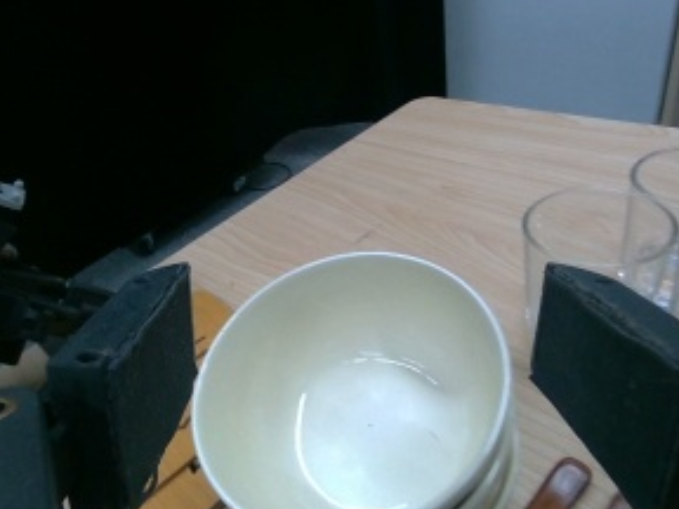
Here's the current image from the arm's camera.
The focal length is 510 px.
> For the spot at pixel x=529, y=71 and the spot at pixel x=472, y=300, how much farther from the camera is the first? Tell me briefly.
57.4 inches farther.
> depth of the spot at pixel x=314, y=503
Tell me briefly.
Roughly 8.3 inches from the viewpoint.
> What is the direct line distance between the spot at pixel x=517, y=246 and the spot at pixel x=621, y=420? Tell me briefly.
Approximately 13.5 inches.
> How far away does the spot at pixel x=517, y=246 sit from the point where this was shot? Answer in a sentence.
It's roughly 16.0 inches from the lens.
